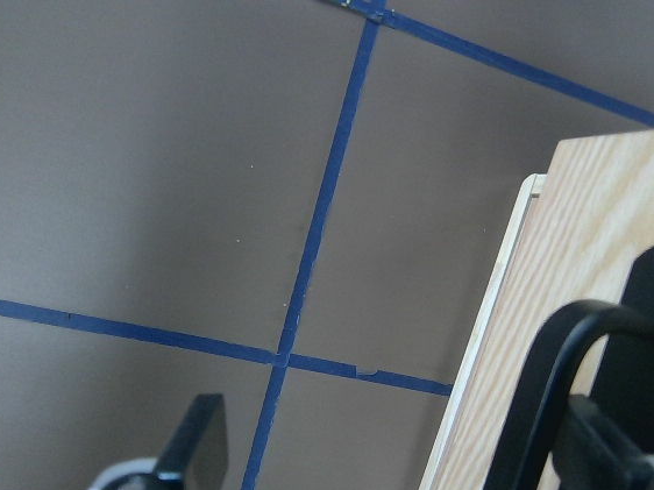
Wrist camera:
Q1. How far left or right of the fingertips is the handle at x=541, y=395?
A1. right 3.7 cm

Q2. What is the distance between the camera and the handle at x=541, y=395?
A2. 13.4 cm

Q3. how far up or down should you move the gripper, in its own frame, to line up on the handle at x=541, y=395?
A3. up 1.5 cm

